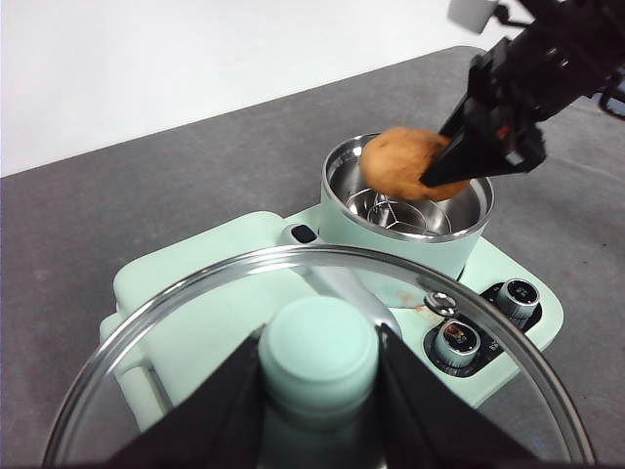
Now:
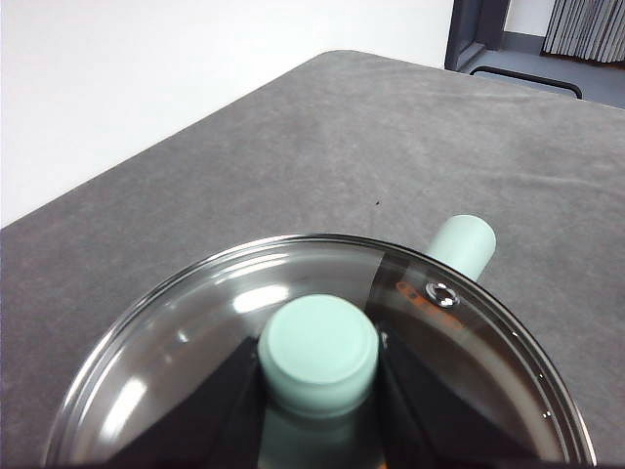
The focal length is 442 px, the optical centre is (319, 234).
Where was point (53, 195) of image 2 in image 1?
[266, 99]
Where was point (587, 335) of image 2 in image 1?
[558, 244]
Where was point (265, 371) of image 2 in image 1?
on the gripper
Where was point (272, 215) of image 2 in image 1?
hidden
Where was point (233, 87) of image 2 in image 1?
[385, 57]
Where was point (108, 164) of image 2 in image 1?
[298, 89]
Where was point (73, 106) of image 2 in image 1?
[294, 48]
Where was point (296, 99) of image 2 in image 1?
[426, 75]
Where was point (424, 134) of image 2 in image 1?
hidden
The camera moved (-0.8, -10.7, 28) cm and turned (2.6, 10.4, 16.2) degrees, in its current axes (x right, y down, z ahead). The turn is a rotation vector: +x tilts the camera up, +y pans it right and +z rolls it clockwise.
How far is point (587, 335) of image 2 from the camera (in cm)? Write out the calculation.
Match in image 1: (558, 244)
Lens distortion: small
Without the rotation = (558, 244) rotated by (-2.6, -10.4, -16.2) degrees = (460, 211)
Disparity in x = 460 - 587 = -127 px
Pixels from centre = 460 - 319 = 141 px
Depth = (focal length * move right - pixels from centre * move ahead) / disparity = (442 * (-0.8) - 141 * 28) / (-127) = (-353.6 - 3948) / (-127) = -4301.6 / (-127) = 33.9 cm
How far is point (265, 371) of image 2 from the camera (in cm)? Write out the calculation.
Match in image 1: it moves with the camera, so can't triangulate
Depth by eye ~ 9.9 cm
